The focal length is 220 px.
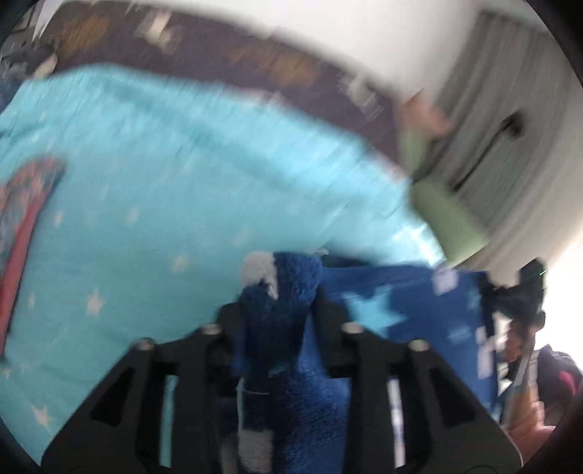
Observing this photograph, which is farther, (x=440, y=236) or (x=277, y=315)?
(x=440, y=236)

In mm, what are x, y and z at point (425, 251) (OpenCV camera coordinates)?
(502, 72, 679)

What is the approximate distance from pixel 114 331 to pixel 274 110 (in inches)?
29.02

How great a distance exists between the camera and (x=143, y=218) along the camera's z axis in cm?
22.9

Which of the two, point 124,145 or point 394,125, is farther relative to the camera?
point 394,125

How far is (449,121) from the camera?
108.7cm

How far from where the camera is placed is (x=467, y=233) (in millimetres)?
858

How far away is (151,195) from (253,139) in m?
0.39

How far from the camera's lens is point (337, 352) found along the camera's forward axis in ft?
0.23

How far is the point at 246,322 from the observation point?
0.09m

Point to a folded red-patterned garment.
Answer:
(26, 226)

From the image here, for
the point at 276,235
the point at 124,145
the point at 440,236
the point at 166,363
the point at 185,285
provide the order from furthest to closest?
the point at 440,236 → the point at 124,145 → the point at 276,235 → the point at 185,285 → the point at 166,363

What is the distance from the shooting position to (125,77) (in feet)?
1.49

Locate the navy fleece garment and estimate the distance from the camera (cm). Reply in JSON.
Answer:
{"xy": [288, 328], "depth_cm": 9.5}

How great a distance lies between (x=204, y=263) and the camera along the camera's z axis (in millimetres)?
226

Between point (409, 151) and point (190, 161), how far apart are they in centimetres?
127.0

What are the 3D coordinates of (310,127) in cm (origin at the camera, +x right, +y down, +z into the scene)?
(9.8, -36.7, 73.6)

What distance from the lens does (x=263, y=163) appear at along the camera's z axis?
580 millimetres

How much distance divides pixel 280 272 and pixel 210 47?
93.5cm
